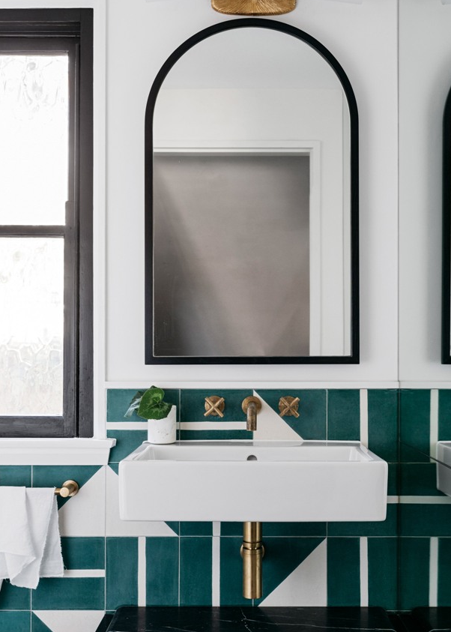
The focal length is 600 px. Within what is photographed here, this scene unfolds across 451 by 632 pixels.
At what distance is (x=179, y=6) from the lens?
5.73 feet

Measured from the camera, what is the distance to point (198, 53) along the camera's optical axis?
1.73 metres

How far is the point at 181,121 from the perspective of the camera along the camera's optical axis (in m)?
1.72

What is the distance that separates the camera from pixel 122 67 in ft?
5.73

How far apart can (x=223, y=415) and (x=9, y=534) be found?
0.67 metres

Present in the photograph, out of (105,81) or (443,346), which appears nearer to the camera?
(443,346)

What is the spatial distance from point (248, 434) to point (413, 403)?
1.50 ft

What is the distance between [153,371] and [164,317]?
159mm

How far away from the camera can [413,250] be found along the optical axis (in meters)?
1.59

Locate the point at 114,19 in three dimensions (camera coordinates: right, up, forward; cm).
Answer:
(-32, 85, 175)

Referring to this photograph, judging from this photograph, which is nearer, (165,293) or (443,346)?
(443,346)

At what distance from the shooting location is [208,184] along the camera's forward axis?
1716mm

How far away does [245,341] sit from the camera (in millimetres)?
1696

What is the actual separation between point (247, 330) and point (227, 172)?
0.45 metres

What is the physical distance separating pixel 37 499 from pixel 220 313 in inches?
28.7

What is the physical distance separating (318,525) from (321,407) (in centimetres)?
33

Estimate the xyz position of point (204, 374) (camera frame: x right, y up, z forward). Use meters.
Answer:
(-0.06, -0.17, 1.71)

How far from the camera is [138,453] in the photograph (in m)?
1.53

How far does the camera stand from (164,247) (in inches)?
67.4

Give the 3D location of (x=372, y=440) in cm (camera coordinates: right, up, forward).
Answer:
(42, -36, 170)

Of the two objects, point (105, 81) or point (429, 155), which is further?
point (105, 81)
